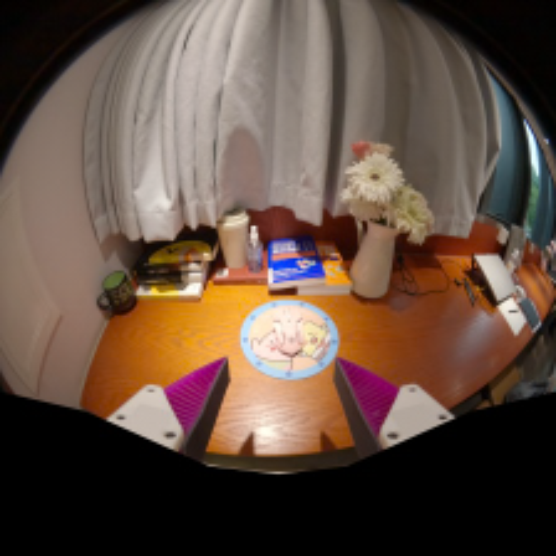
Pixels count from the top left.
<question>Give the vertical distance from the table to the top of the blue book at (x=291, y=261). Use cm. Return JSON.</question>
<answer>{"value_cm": 6.0}</answer>
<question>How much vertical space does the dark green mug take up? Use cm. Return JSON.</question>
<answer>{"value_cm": 9.8}</answer>
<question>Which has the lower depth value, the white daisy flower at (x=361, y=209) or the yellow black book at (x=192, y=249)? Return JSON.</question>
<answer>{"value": "white daisy flower"}</answer>
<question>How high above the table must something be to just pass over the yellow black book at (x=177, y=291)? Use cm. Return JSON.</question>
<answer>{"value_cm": 2.8}</answer>
